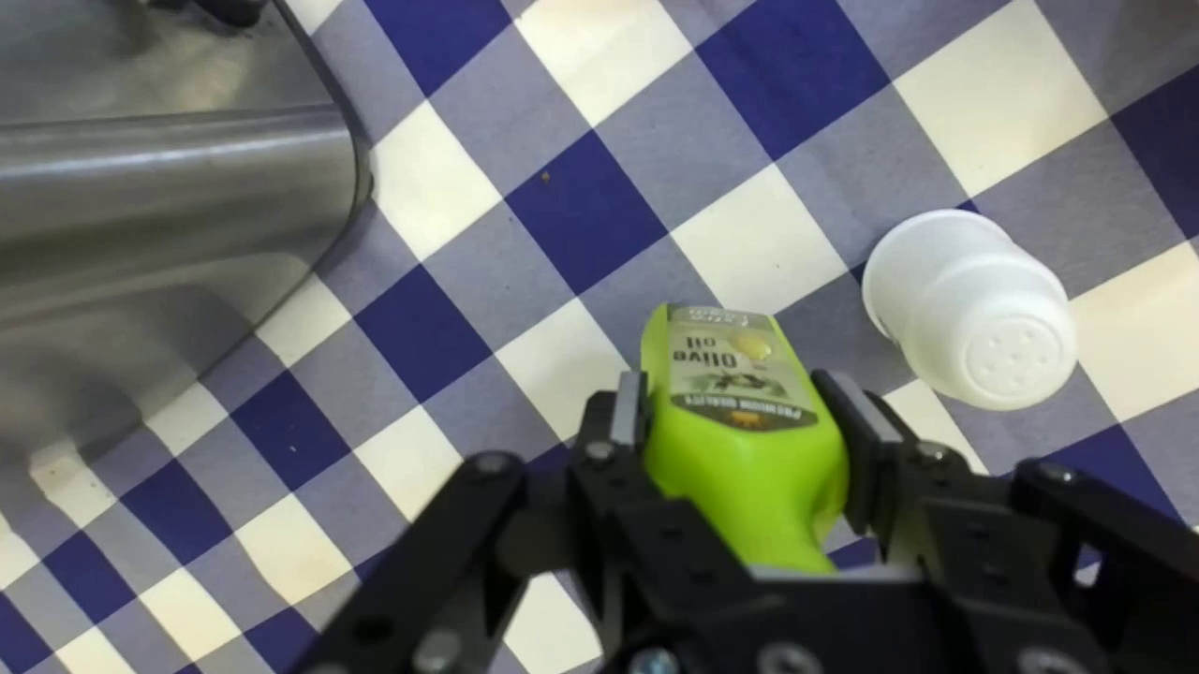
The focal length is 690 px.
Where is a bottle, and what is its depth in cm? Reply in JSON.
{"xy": [745, 459], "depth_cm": 13.4}
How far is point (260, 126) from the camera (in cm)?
19.9
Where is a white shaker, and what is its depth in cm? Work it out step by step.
Position in the image: (974, 309)
Edge pixels: (917, 376), (1024, 250)
Span in the image = √((1024 - 917)² + (376 - 250)²) = 165 px
Actual span ≈ 3.9 cm
Distance from the camera = focal length · actual span / span in the image = 690 · 3.9 / 165 = 16.3 cm
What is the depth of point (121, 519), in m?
0.336
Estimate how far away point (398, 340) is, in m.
0.273
